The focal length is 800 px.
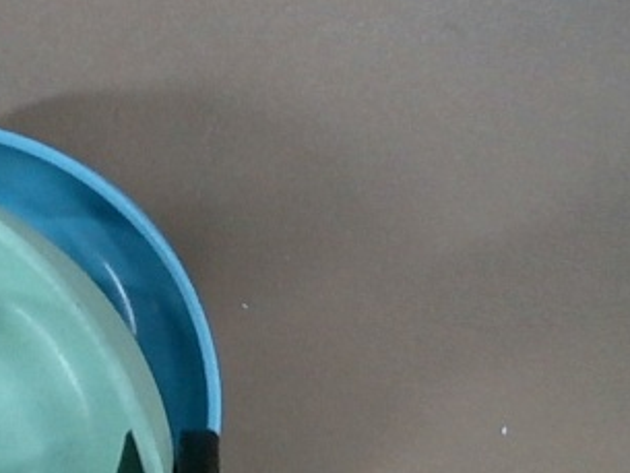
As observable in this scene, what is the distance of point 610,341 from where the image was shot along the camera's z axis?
9.34 inches

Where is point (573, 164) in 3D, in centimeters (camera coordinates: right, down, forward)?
(7.1, -2.0, 22.8)

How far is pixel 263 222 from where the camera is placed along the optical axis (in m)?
0.229

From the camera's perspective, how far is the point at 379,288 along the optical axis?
234 millimetres

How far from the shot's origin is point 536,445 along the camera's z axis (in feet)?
0.795

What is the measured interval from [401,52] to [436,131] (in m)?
0.024

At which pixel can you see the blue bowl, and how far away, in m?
(149,273), 0.200 m

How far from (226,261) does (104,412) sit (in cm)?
6.7

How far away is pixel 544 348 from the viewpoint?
0.237 m

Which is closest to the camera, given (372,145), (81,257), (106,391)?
(106,391)

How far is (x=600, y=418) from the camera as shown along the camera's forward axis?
0.790ft

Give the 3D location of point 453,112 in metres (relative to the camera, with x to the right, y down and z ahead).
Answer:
(0.038, -0.035, 0.225)

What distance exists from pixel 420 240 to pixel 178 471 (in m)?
0.111

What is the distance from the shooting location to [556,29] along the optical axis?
8.72 inches

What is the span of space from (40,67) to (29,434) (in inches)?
4.01

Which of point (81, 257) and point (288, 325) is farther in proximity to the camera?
point (288, 325)

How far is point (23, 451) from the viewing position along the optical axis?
0.183m

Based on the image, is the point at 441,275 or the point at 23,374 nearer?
the point at 23,374
